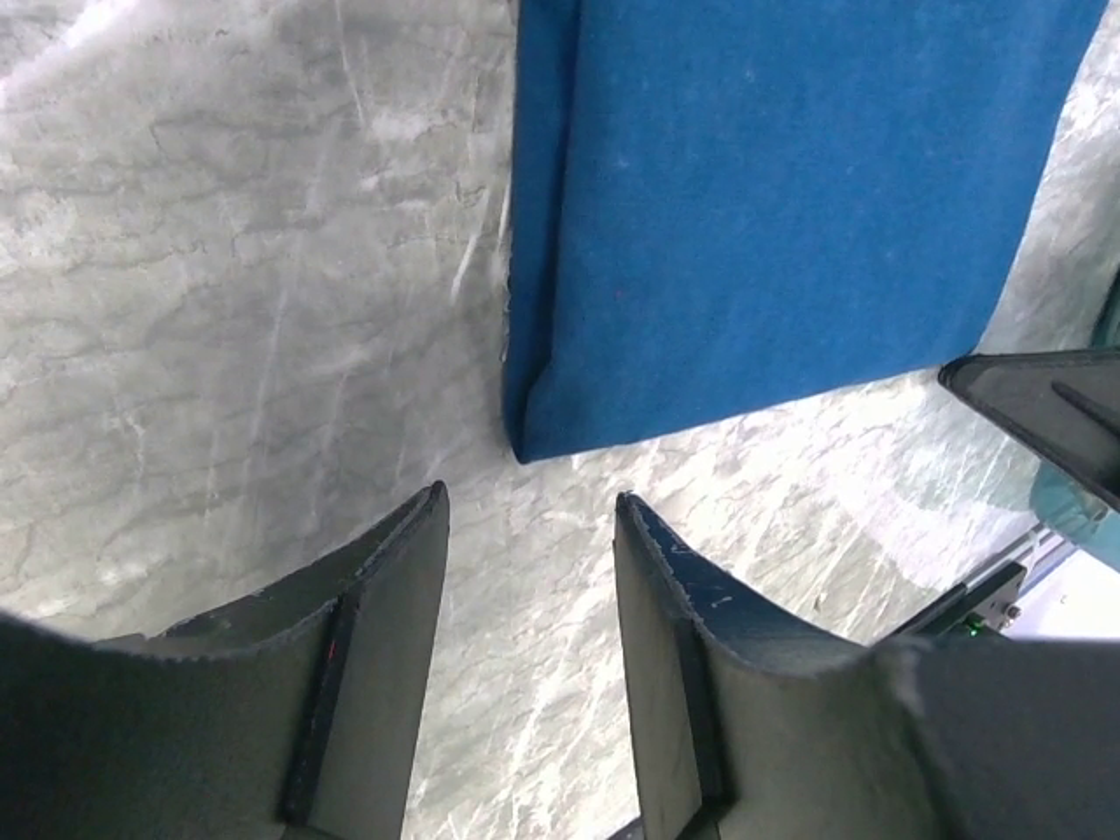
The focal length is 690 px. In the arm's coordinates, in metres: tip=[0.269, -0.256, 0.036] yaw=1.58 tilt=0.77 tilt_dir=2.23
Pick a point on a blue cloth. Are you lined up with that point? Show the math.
Blue cloth: pixel (772, 196)
Spot straight below the gripper: (471, 461)
Offset right in the image: about 0.090 m
Offset up in the image: about 0.057 m
Image right, in the arm's axes = (cos(yaw), sin(yaw)) = (cos(1.58), sin(1.58)) = (-0.009, 1.000)
Image up, in the arm's axes = (-sin(yaw), cos(yaw)) = (-1.000, -0.009)
Move = offset right * image right + offset up * image up = 0.090 * (-0.009, 1.000) + 0.057 * (-1.000, -0.009) = (-0.058, 0.089) m
Target = tip + move = (0.269, -0.256) + (-0.058, 0.089) = (0.211, -0.167) m
Distance to move = sqrt((-0.058)^2 + 0.089^2) = 0.106 m
Lined up (within 0.02 m)? 0.106 >= 0.02, so no
